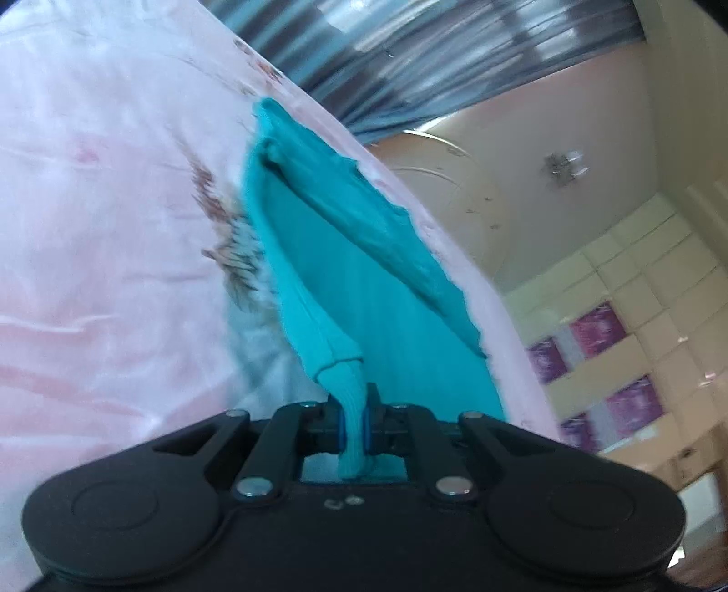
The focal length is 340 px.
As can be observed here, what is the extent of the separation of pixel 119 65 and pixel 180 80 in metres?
0.08

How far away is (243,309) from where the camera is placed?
17.2 cm

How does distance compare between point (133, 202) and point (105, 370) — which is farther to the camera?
point (133, 202)

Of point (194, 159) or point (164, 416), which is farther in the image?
point (194, 159)

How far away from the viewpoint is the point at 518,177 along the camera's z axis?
2090mm

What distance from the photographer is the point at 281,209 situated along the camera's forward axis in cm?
27.1

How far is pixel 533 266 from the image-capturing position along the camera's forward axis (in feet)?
9.34

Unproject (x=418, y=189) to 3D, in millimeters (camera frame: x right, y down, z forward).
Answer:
(407, -766, 2072)

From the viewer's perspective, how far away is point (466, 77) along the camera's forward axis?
149.8 centimetres

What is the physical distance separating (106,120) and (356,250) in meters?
0.27

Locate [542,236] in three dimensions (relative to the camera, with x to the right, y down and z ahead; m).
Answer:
(1.609, -0.619, 2.563)

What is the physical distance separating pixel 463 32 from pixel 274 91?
63.05 inches

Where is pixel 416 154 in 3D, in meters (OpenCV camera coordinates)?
(0.366, -0.929, 1.873)

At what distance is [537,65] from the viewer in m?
1.41

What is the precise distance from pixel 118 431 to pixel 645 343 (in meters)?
3.16

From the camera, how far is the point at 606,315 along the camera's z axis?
7.762ft

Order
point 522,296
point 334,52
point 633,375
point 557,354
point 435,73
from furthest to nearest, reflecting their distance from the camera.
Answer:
point 522,296
point 557,354
point 633,375
point 435,73
point 334,52

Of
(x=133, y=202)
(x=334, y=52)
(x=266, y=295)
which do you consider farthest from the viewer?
(x=334, y=52)

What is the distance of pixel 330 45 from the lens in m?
1.29

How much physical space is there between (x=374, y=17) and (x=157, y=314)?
5.880ft

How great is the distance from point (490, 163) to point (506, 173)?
0.17m

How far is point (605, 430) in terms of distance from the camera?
6.675 ft
